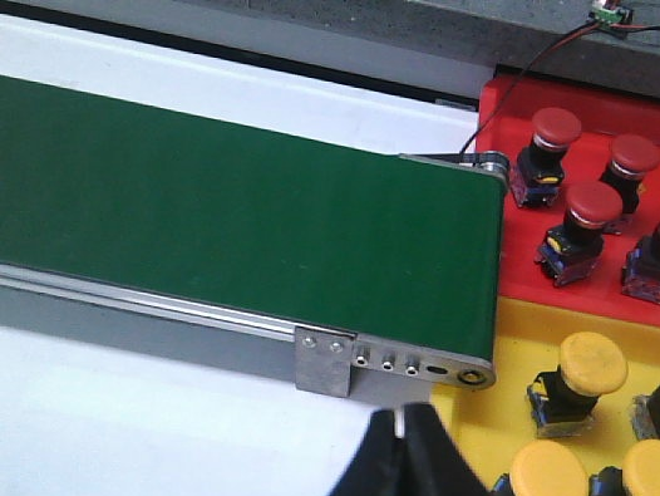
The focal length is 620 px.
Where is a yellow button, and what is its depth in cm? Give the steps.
Pixel: (592, 361)
Opposite edges: (560, 364), (626, 364)
Span in the image = 626 − 560 = 66 px
Physical span ≈ 3.7 cm
Distance = focal length × physical span / span in the image = 620 × 3.7 / 66 = 34.8 cm
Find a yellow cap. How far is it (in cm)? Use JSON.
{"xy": [547, 474], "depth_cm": 29.9}
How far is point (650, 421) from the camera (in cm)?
38.5
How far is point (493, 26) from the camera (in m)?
0.512
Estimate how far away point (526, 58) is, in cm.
53.0
